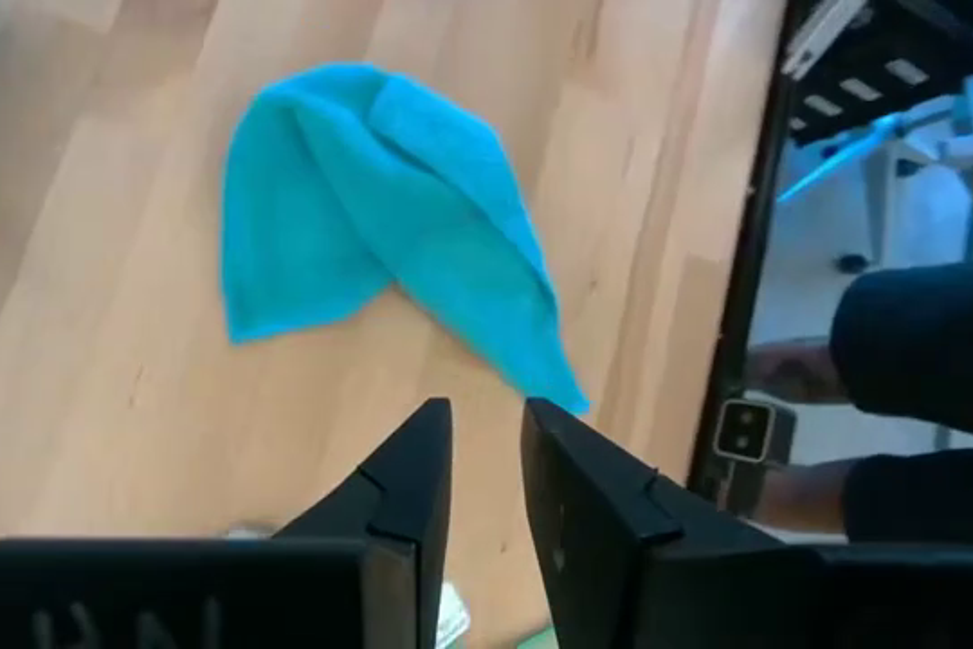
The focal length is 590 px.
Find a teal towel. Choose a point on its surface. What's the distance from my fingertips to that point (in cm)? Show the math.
Where the fingertips would meet: pixel (490, 432), depth ≈ 11.0 cm
Teal towel: pixel (372, 201), depth ≈ 35.9 cm
Forward = object depth - fingertip depth = 35.9 - 11.0 = 24.9 cm
Right of the fingertips ≈ -5.0 cm
Down from the fingertips ≈ -9.8 cm
Total distance = √(forward² + right² + down²) = √(24.9² + (-5.0)² + (-9.8)²) = 27.2 cm
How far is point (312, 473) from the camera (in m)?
0.36
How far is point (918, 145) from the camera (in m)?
1.35
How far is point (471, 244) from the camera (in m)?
0.38
